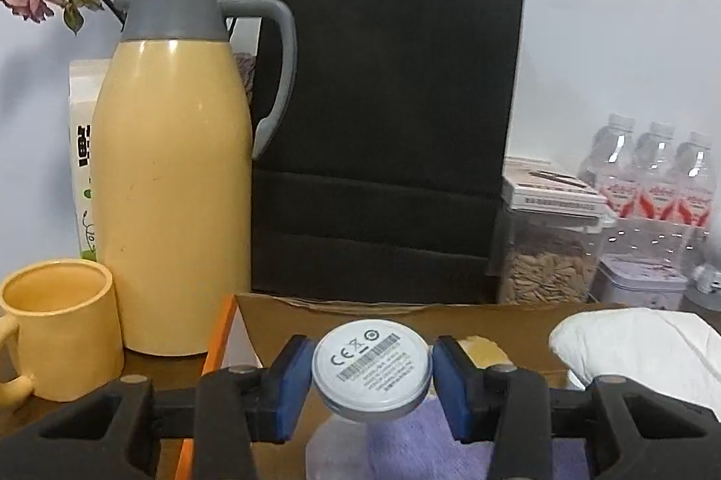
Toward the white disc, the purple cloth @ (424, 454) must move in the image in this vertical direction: up.
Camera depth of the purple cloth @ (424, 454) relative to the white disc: farther.
